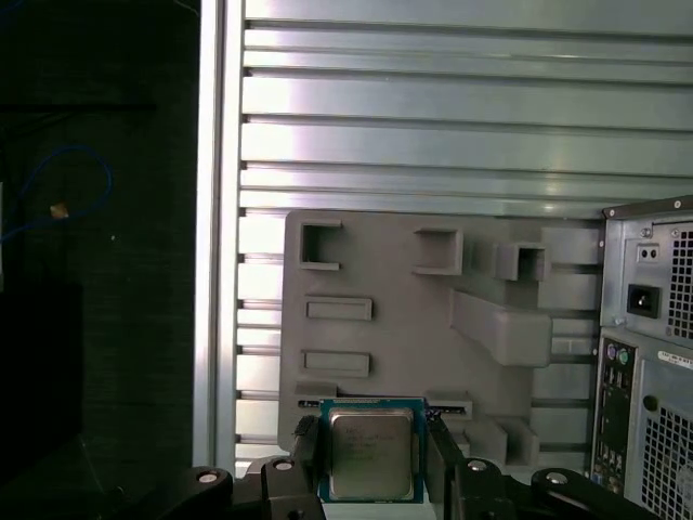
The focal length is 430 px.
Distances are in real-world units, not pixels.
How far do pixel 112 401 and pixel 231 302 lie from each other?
1073 mm

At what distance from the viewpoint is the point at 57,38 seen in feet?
3.84

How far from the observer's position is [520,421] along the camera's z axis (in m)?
0.36

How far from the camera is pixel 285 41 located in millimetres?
363

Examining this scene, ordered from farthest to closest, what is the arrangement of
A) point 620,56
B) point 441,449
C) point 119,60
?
point 119,60 > point 620,56 > point 441,449

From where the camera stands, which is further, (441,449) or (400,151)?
(400,151)

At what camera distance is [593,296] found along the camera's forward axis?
0.37 m

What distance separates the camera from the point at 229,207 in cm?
36.8

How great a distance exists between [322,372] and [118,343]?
1.06 metres

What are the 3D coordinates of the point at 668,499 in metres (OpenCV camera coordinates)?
(0.218, 0.159, 0.287)

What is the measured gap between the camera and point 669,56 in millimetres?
363

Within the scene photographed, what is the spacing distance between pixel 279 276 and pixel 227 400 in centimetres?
11.8

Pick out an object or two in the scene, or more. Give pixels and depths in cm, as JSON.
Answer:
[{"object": "grey tray", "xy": [390, 281], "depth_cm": 36.3}, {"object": "cpu", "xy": [369, 438], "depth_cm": 15.0}]

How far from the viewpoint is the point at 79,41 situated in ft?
3.84

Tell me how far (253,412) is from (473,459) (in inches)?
11.69

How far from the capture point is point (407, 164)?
1.203 ft

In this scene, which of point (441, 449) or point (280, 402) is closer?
point (441, 449)

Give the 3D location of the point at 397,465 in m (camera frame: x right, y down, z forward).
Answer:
(0.018, 0.070, 0.150)
